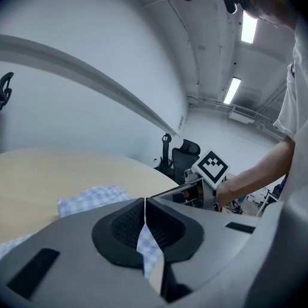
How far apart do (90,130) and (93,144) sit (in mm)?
185

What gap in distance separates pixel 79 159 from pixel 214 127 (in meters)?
4.562

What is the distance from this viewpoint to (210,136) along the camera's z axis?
3649 mm

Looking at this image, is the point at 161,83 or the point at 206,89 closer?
the point at 161,83

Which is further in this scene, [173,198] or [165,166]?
[165,166]

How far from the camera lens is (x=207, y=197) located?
0.513 feet

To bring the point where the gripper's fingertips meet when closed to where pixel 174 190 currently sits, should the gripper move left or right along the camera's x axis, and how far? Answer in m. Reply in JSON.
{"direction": "right", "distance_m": 0.048}

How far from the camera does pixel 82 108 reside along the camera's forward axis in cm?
73.3

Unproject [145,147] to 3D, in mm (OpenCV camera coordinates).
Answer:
(-202, -148, 2118)

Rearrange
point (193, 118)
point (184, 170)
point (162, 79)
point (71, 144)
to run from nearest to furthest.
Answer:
point (71, 144), point (184, 170), point (162, 79), point (193, 118)

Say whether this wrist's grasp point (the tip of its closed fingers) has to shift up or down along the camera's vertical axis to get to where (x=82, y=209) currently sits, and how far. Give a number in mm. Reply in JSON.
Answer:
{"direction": "down", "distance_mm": 89}

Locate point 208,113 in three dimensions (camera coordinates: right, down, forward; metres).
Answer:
(2.506, -1.828, 3.701)

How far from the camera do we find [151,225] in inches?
3.51

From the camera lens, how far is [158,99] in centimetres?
166.1

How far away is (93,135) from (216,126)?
14.518 feet

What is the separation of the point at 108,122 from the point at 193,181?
4.047 feet

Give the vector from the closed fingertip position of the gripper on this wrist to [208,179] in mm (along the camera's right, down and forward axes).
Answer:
(111, -4, 55)

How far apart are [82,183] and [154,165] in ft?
8.956

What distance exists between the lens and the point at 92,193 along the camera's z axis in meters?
0.239

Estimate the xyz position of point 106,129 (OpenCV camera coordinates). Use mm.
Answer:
(-625, -329, 1099)

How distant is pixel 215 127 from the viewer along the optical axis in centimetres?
357.4

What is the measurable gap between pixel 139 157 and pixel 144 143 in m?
0.331

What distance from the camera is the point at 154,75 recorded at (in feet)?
4.316

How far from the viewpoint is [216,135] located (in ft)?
11.650

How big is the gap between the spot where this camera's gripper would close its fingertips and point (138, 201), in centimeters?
2.1

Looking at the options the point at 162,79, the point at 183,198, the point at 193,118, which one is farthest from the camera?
the point at 193,118

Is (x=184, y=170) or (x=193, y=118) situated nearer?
(x=184, y=170)
